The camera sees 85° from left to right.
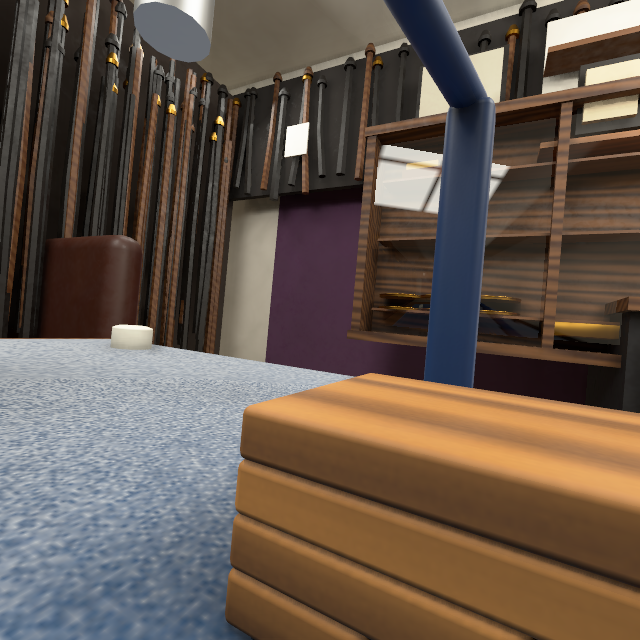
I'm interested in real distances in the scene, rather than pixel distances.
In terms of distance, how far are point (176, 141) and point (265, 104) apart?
788 millimetres

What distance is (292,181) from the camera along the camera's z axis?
98.02 inches

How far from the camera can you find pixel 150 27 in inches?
4.46

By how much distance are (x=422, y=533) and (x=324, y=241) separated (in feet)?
8.59

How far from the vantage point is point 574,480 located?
7.5cm

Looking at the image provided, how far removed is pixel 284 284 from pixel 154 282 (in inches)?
38.76

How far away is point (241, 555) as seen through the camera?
0.11 meters

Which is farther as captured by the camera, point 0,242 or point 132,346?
point 0,242

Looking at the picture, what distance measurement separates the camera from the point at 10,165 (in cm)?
144.2

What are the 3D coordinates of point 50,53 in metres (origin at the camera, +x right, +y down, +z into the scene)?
(-1.204, -1.191, 1.540)

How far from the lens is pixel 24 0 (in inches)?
56.78

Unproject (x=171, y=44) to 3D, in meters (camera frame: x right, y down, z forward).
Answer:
(-0.052, -0.096, 0.120)

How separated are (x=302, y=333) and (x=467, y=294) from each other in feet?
7.64

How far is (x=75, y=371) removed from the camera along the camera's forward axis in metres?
0.50

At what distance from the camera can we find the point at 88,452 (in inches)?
9.22

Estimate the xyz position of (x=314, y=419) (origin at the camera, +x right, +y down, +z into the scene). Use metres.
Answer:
(-0.002, 0.030, 0.105)

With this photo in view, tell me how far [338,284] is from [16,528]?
2.44 m

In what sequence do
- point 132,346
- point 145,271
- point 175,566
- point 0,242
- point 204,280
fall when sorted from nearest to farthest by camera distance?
point 175,566, point 132,346, point 0,242, point 145,271, point 204,280

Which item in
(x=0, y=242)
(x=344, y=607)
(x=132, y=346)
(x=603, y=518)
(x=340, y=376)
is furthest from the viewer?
(x=0, y=242)

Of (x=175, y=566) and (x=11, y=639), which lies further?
(x=175, y=566)

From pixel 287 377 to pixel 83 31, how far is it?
2129 millimetres

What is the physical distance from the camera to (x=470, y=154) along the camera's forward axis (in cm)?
36.7

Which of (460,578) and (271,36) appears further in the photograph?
(271,36)
